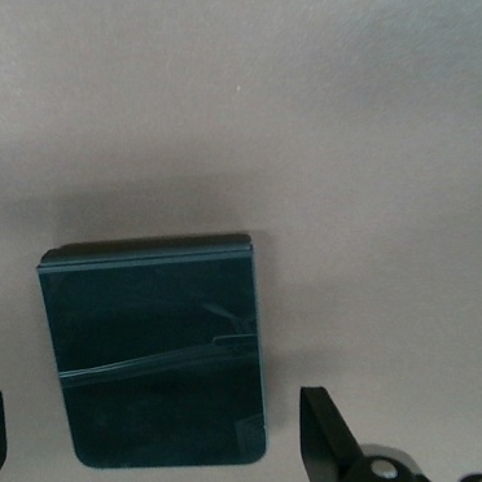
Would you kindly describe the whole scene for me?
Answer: A glossy, dark teal, squarish object that looks like a folded flip phone lies on a plain, pale greyish-beige surface. Black gripper parts show at the lower edges of the view, and soft shadows fall across the surface.
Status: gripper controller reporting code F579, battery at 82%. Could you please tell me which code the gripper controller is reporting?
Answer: Code F579.
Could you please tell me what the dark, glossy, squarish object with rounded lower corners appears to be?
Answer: It appears to be a folded flip-style phone with a shiny dark teal surface.
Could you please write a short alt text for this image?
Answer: A shiny dark object resembling a folded phone rests on a plain pale surface between black gripper fingers.
